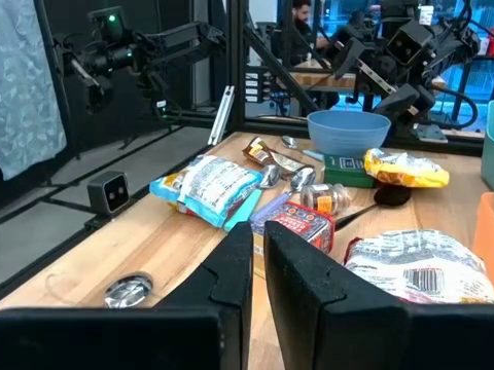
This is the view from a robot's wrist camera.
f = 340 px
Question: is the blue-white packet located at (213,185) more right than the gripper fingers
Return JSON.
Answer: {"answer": false}

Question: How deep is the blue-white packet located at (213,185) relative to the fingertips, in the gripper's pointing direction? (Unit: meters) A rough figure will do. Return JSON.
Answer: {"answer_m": 0.30}

